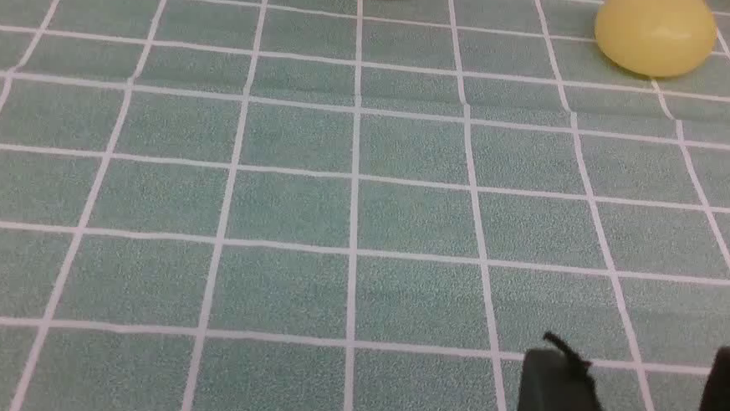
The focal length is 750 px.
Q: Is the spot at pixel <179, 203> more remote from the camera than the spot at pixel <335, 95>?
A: No
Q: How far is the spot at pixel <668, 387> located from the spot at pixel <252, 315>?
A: 13.9 cm
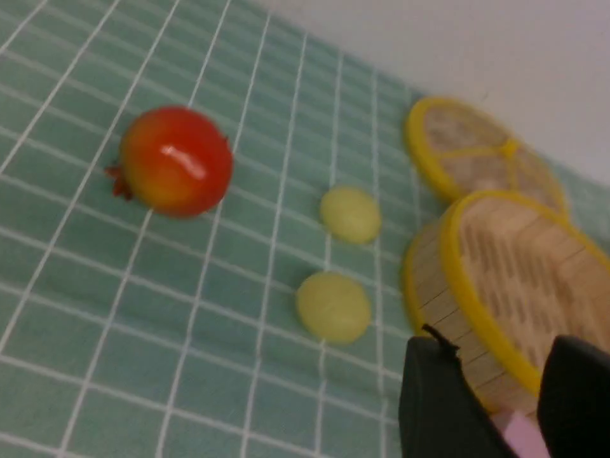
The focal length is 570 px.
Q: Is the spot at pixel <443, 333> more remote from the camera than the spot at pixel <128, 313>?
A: Yes
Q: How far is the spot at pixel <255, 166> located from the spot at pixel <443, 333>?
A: 20.6 cm
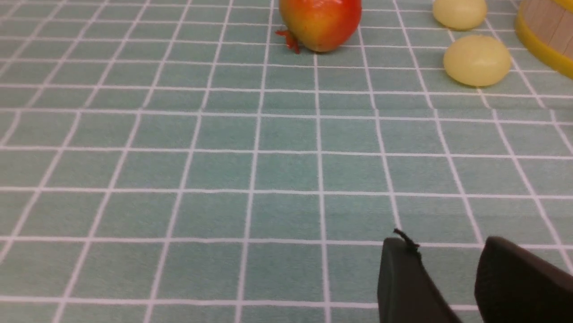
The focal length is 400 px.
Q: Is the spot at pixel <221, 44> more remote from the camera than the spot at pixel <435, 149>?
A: Yes
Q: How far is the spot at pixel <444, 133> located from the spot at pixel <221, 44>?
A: 23.3 cm
